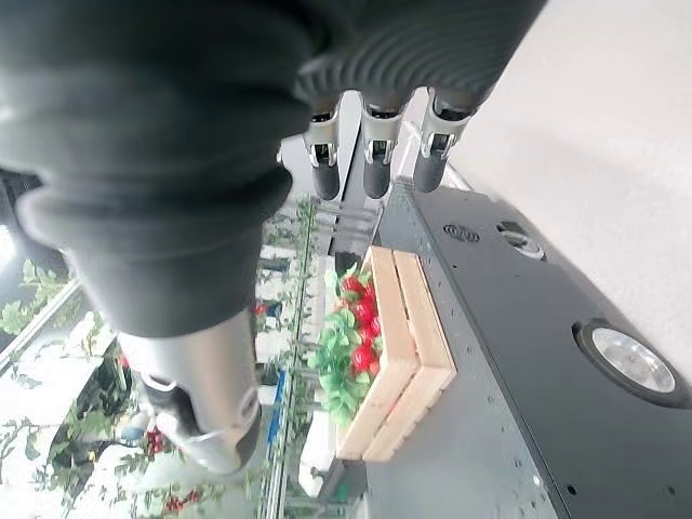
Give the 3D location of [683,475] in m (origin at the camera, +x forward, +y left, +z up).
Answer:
(0.421, -0.442, -0.250)

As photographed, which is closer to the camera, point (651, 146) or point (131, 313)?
point (131, 313)

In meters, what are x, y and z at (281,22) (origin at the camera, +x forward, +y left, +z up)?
(0.051, 0.007, 0.037)

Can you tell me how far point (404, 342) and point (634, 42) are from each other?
91.3 cm

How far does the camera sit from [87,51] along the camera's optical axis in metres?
0.041

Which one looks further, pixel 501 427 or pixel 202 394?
pixel 501 427

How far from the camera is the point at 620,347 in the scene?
622 millimetres

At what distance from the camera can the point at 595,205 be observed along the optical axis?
0.856m

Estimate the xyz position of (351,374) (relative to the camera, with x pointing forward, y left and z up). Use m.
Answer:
(0.805, -0.051, -0.233)

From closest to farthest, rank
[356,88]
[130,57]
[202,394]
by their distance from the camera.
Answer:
[130,57] → [202,394] → [356,88]

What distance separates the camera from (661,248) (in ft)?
2.251

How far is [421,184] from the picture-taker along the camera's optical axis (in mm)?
213

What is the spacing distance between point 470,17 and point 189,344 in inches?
3.64

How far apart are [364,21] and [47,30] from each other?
0.052 metres

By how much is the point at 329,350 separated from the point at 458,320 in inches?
12.81

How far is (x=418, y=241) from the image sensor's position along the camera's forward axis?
35.31 inches

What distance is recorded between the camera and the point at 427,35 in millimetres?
80

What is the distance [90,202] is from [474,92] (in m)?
0.125

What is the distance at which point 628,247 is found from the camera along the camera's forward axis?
2.471ft

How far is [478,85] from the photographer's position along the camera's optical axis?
113mm

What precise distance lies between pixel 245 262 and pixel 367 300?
0.792 meters

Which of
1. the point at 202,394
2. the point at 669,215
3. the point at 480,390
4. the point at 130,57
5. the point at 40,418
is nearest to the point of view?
the point at 130,57

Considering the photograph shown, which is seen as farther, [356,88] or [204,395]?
[356,88]
